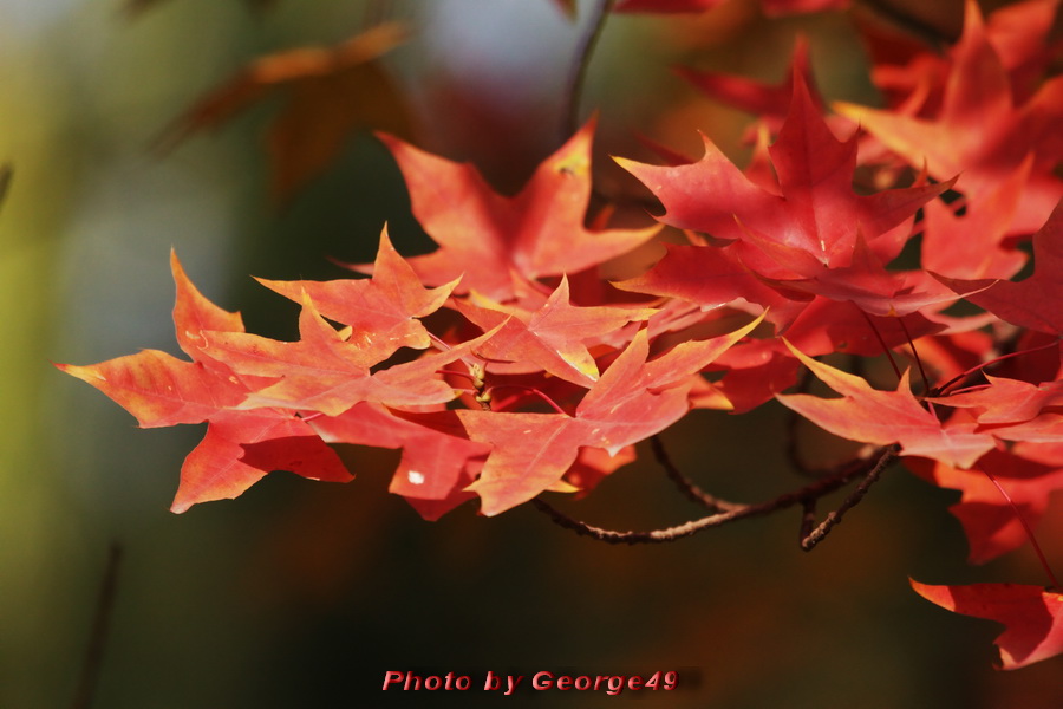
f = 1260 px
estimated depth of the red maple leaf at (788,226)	43.5 centimetres.
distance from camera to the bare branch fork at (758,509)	47.1 centimetres.
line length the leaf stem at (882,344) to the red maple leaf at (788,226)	5.2 centimetres.
